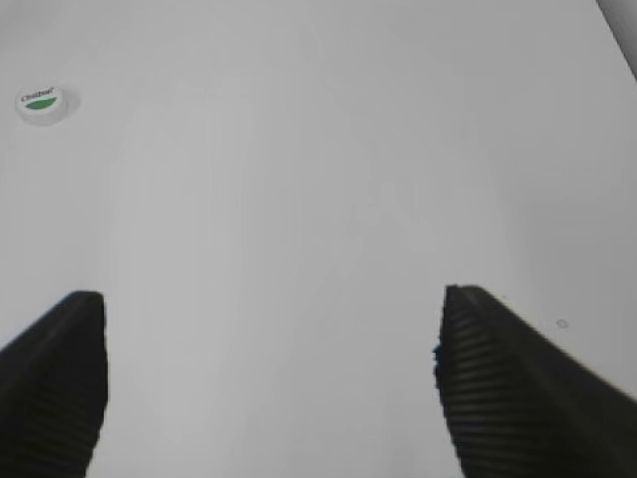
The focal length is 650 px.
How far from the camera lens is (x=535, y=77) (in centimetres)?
51.9

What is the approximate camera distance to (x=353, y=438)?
35.6cm

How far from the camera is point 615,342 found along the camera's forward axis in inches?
15.79

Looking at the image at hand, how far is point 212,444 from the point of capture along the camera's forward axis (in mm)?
347

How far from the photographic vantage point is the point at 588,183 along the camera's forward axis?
46.5 centimetres

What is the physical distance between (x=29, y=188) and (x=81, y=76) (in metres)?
0.107

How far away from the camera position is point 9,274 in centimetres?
38.6

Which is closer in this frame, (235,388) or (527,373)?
(527,373)

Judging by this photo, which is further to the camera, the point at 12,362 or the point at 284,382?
the point at 284,382

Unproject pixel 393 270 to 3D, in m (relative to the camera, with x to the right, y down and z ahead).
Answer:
(0.047, 0.020, 0.412)

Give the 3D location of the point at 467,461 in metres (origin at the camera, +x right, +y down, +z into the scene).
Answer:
(0.024, 0.037, 0.113)

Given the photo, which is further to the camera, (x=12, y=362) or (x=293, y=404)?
(x=293, y=404)

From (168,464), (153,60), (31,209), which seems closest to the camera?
(168,464)

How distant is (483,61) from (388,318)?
9.73 inches

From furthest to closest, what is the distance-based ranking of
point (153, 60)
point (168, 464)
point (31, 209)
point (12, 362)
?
point (153, 60)
point (31, 209)
point (168, 464)
point (12, 362)

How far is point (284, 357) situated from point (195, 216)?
0.365ft

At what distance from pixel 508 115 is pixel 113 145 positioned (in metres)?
0.290

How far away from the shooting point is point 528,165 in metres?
0.469

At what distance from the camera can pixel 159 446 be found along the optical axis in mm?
343

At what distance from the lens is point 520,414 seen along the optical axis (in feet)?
0.299

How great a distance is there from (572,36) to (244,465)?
43.2cm

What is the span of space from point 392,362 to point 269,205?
0.421 feet

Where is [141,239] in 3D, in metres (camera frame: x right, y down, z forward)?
(-0.111, 0.000, 0.407)
